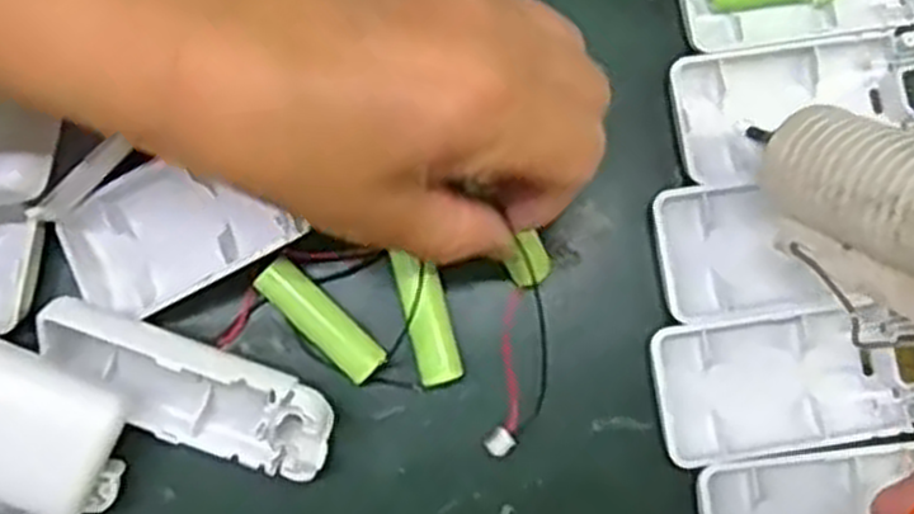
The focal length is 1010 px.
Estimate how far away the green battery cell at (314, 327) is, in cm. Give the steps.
Edge pixels: (264, 268), (376, 372)
Real span ≈ 5.1 cm
Span in pixels = √((376 − 264)² + (372 − 268)²) = 153 px
Distance = focal length × real span ÷ span in pixels = 1010 × 5.1 ÷ 153 = 33.7 cm
